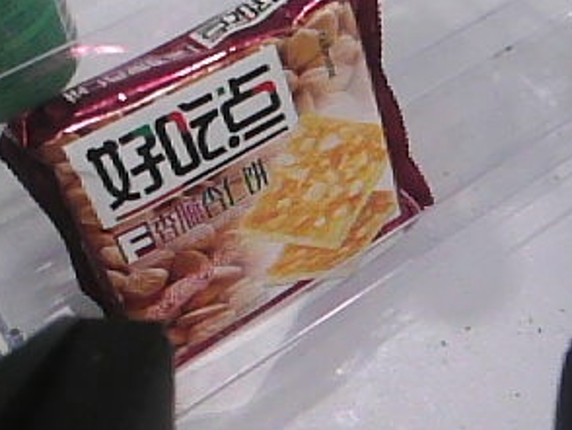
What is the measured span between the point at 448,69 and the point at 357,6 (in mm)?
153

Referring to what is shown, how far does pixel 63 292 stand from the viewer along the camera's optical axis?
43.0cm

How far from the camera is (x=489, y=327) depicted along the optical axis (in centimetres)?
40.0

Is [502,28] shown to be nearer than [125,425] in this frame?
No

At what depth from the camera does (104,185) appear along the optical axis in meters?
0.325

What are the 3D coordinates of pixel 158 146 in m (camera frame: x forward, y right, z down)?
(0.328, -0.043, -0.023)

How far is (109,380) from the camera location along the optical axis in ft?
0.339

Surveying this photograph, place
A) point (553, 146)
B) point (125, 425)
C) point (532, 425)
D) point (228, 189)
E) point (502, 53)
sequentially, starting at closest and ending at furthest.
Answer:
1. point (125, 425)
2. point (228, 189)
3. point (532, 425)
4. point (553, 146)
5. point (502, 53)

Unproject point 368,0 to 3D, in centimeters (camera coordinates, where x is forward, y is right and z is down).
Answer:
(35.5, 3.1, -8.1)

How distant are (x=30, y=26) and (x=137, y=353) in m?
0.246

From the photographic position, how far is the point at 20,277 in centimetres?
43.7

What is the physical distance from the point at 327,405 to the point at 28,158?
0.155 metres

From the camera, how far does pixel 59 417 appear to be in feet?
0.317

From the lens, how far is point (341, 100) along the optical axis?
361 millimetres

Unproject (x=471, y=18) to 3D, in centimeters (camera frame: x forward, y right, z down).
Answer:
(51.3, 10.2, -10.8)

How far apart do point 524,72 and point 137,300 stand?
245 mm

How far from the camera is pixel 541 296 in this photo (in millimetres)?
407

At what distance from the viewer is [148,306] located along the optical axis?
35.6 centimetres

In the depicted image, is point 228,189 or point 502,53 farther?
point 502,53

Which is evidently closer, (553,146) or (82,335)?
(82,335)

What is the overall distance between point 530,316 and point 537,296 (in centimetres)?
1.0

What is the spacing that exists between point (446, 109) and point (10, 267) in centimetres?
21.9

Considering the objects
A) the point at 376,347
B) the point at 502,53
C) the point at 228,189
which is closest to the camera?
the point at 228,189
